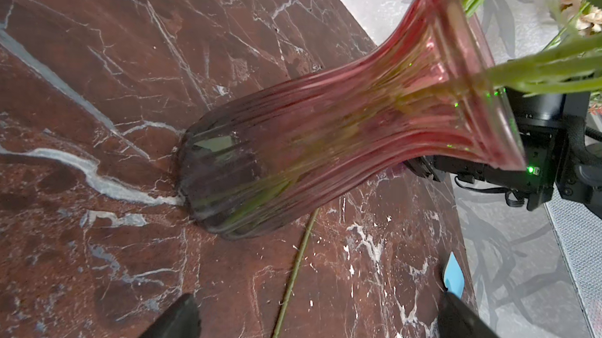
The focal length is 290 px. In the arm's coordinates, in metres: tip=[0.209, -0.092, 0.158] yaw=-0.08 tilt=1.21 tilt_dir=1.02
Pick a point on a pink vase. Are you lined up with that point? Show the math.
Pink vase: pixel (282, 149)
Where the gripper would land if lowered vertically: (121, 320)
Error right in the image ~ 0.024 m
Error up in the image ~ 0.081 m
Image right, in the arm's axes = (cos(yaw), sin(yaw)) = (cos(-0.08), sin(-0.08)) = (0.997, -0.080)
Image up, in the arm's axes = (-sin(yaw), cos(yaw)) = (0.080, 0.997)
Move = error right * image right + error up * image up = 0.024 * (0.997, -0.080) + 0.081 * (0.080, 0.997) = (0.030, 0.079) m
Goal = tip + move = (0.209, -0.092) + (0.030, 0.079) = (0.239, -0.013) m
Distance to move = sqrt(0.030**2 + 0.079**2) = 0.085 m
Lined up (within 0.02 m)? 0.085 >= 0.02, so no
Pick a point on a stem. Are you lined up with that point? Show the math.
Stem: pixel (306, 236)
Where the gripper would land if lowered vertically: (121, 320)
Error right in the image ~ 0.161 m
Error up in the image ~ 0.074 m
Image right, in the arm's axes = (cos(yaw), sin(yaw)) = (cos(-0.08), sin(-0.08)) = (0.997, -0.080)
Image up, in the arm's axes = (-sin(yaw), cos(yaw)) = (0.080, 0.997)
Move = error right * image right + error up * image up = 0.161 * (0.997, -0.080) + 0.074 * (0.080, 0.997) = (0.166, 0.061) m
Goal = tip + move = (0.209, -0.092) + (0.166, 0.061) = (0.375, -0.031) m
Distance to move = sqrt(0.166**2 + 0.061**2) = 0.177 m
Lined up (within 0.02 m)? 0.177 >= 0.02, so no
